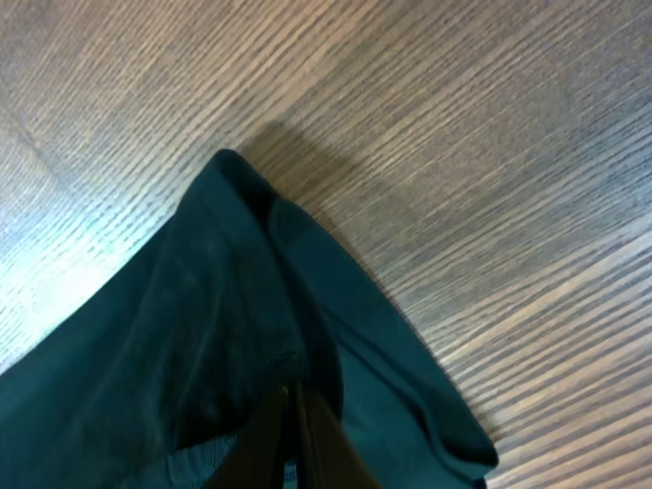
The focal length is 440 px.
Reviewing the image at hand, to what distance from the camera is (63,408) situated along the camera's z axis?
238 millimetres

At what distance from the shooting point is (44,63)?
0.603ft

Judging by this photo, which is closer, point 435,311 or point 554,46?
point 554,46

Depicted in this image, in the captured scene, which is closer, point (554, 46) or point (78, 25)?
point (554, 46)

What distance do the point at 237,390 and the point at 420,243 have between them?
0.108 m

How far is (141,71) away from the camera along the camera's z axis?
0.177 m

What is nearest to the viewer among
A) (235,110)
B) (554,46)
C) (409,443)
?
(554,46)

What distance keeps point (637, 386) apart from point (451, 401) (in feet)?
0.224

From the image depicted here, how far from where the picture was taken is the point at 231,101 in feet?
0.571

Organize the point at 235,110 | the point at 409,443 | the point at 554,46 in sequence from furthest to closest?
the point at 409,443, the point at 235,110, the point at 554,46

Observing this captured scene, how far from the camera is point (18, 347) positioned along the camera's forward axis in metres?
0.231

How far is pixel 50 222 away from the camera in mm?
205

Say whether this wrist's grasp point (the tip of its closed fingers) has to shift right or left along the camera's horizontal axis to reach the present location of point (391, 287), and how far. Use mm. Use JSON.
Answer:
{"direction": "right", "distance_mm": 34}

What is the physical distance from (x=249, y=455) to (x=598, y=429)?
0.580ft

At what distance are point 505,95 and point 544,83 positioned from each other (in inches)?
0.48

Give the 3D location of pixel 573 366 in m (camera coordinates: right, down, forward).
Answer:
(0.096, 0.047, 0.179)

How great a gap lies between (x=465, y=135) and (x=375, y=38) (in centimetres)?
4.7

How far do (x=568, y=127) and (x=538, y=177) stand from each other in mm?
19

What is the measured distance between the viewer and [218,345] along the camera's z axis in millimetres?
200

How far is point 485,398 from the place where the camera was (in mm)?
189

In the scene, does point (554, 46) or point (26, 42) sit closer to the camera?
point (554, 46)

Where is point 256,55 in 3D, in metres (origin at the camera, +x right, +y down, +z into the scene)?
(-0.027, -0.073, 0.168)

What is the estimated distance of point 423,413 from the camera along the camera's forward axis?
192 mm

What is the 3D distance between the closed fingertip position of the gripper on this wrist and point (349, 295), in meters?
0.092

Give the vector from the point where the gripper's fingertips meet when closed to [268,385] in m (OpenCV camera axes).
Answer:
(-0.019, 0.029, 0.105)

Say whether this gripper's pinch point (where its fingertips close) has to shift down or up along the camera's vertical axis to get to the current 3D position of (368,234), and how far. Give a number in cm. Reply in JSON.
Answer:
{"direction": "up", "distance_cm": 3.9}

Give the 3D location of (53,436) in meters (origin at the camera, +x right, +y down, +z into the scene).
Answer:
(-0.160, 0.113, 0.245)
